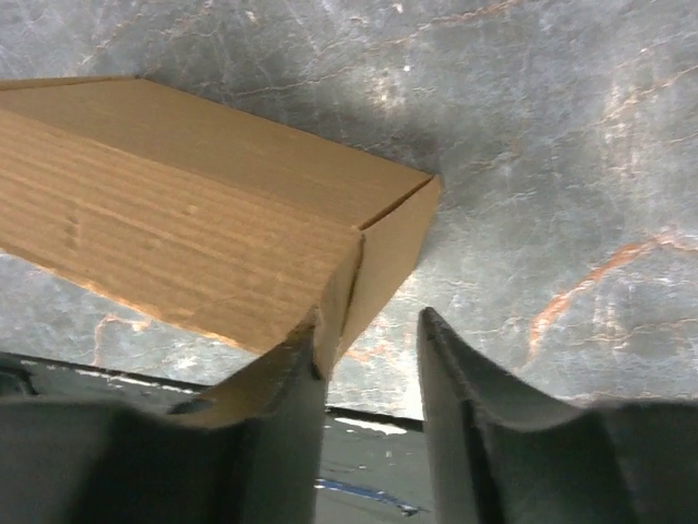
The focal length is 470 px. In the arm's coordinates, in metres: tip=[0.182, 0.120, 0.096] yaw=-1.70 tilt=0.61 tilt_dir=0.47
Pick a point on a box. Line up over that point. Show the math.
Box: pixel (205, 213)
Spot straight below the gripper: (444, 230)
Error right in the image ≈ -0.060 m
Error up in the image ≈ 0.027 m
Image right, in the arm's axes = (cos(yaw), sin(yaw)) = (cos(-1.70), sin(-1.70)) = (-0.129, -0.992)
Image up, in the arm's axes = (-sin(yaw), cos(yaw)) = (0.992, -0.129)
Move = error right * image right + error up * image up = -0.060 * (-0.129, -0.992) + 0.027 * (0.992, -0.129) = (0.035, 0.056) m
New position = tip + move = (0.182, 0.120) + (0.035, 0.056) = (0.217, 0.176) m
Distance to move = sqrt(0.035^2 + 0.056^2) = 0.066 m
Already lined up (within 0.02 m)? 0.066 >= 0.02, so no
